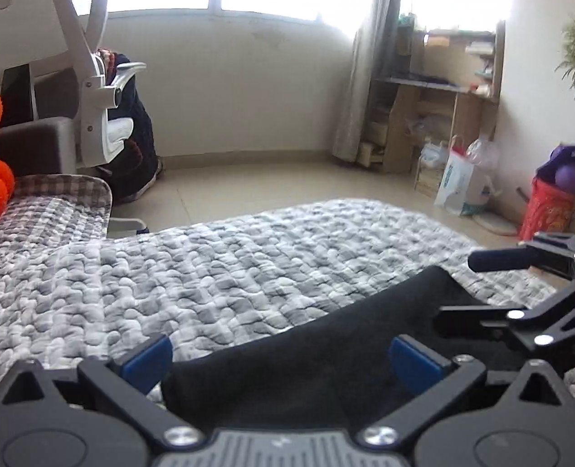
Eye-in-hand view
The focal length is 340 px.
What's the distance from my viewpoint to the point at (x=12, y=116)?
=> 0.59m
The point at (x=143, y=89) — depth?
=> 1.78m
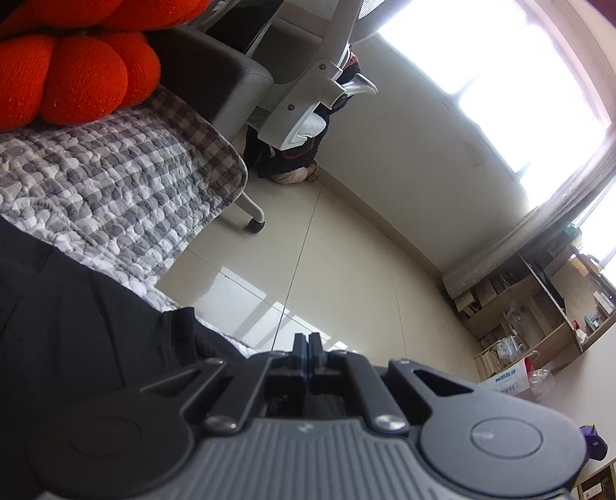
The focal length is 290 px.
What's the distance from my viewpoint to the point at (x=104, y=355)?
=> 0.11m
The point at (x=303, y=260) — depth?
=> 1.09m
